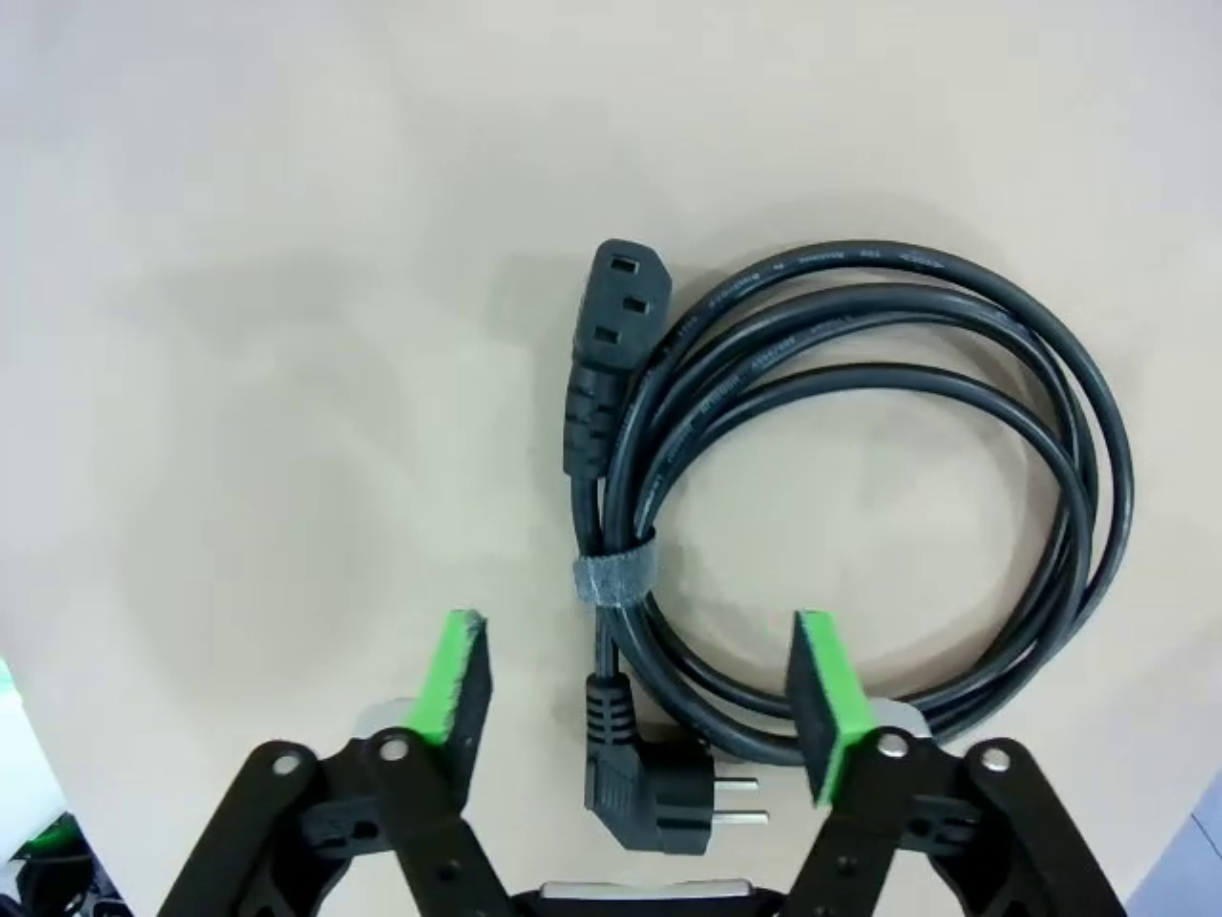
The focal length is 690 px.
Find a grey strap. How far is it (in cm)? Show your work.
Pixel: (617, 581)
Edge pixels: (576, 590), (656, 564)
Size in pixels = √((656 − 576)² + (590 − 564)²) = 84 px
Actual size ≈ 2.1 cm
Depth = focal length × actual size / size in pixels = 690 × 2.1 / 84 = 17.2 cm
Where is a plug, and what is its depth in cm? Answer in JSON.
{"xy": [652, 791], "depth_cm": 18.0}
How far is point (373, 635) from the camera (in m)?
0.21
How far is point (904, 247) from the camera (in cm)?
14.1
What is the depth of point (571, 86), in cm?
14.9
